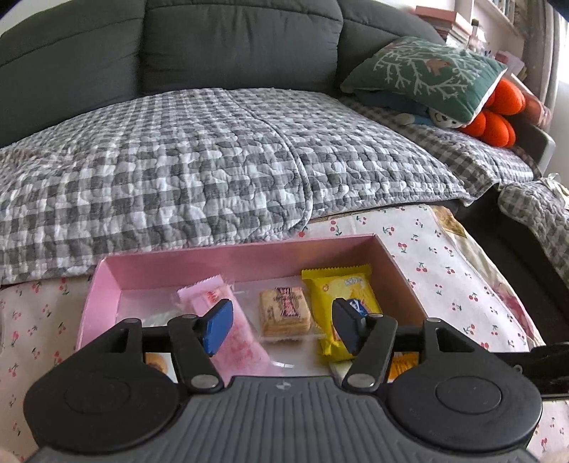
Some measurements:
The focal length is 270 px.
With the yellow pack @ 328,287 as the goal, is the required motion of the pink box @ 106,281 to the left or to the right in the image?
right
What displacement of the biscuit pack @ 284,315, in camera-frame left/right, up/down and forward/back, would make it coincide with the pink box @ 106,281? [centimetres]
left 14.8 centimetres, up 1.9 centimetres, forward 0.1 centimetres
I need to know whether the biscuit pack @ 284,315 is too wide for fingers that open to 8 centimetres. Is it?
no
